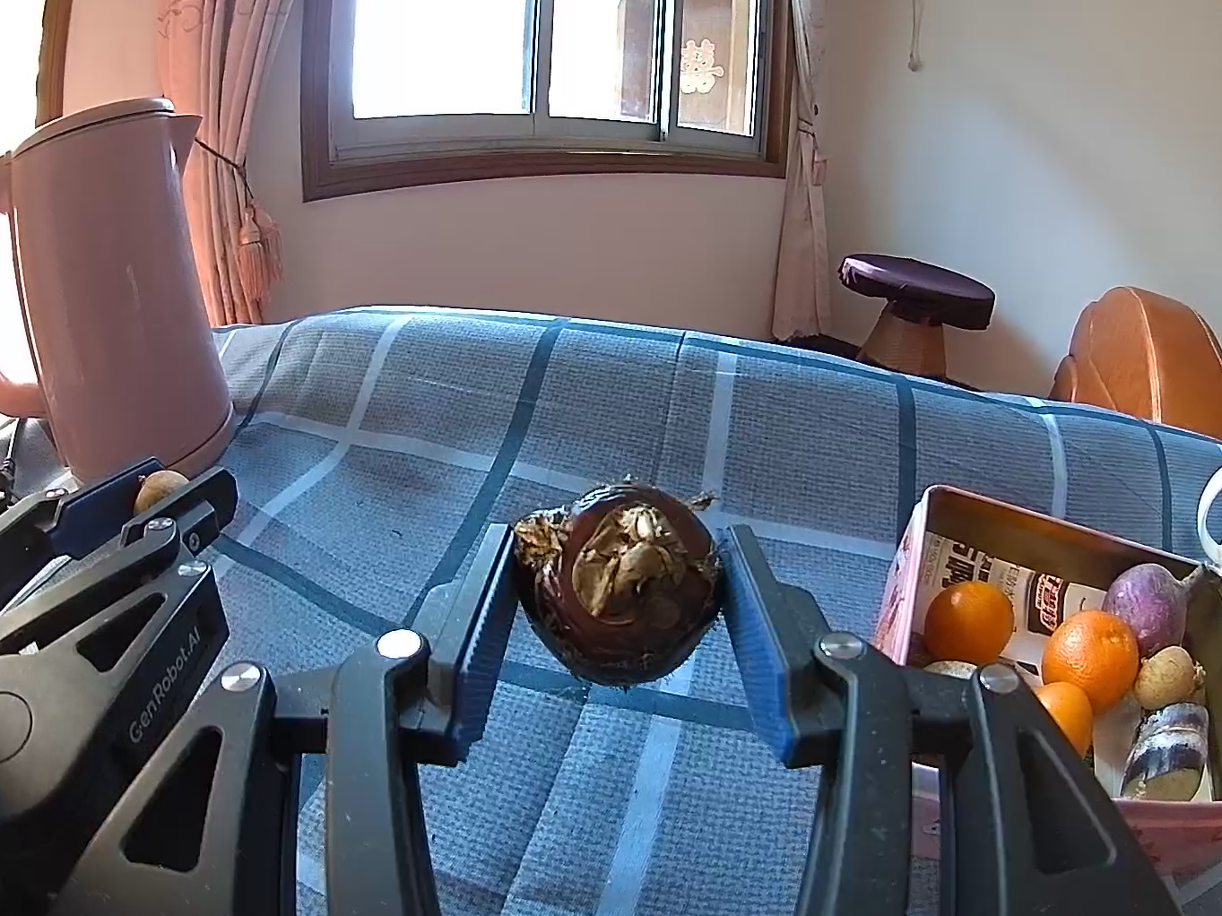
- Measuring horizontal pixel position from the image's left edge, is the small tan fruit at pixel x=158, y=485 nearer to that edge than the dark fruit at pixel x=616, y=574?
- Yes.
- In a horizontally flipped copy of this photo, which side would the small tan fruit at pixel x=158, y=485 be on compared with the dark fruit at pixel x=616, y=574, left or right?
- Right.
